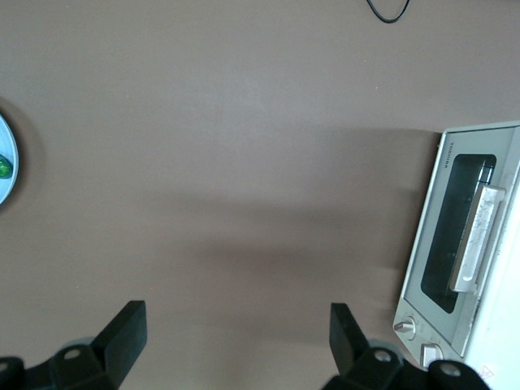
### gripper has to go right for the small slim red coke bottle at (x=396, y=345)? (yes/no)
Not in view

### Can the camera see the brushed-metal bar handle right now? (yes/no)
Yes

